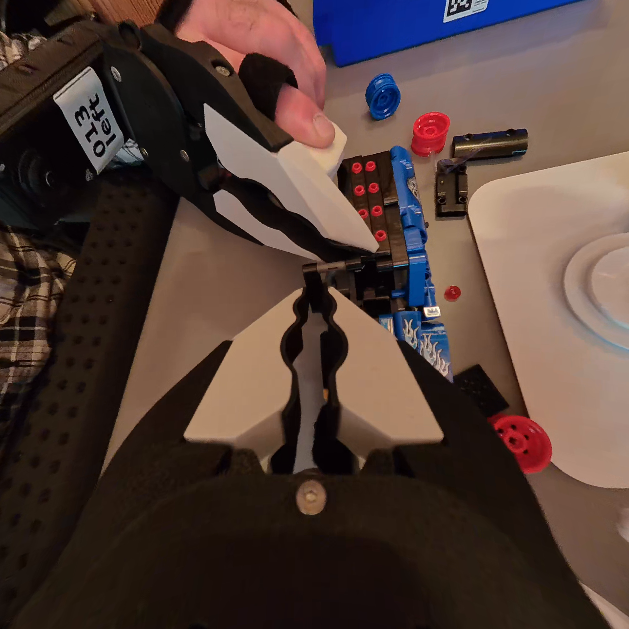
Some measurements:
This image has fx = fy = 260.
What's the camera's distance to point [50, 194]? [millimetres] approx. 124 millimetres
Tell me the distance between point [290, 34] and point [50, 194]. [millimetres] approx. 139 millimetres
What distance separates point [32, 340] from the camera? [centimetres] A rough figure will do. approx. 25 centimetres
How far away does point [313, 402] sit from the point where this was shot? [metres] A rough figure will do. approx. 0.21 metres
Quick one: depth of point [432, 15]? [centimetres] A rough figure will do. approx. 27 centimetres
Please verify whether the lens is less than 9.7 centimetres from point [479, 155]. nope
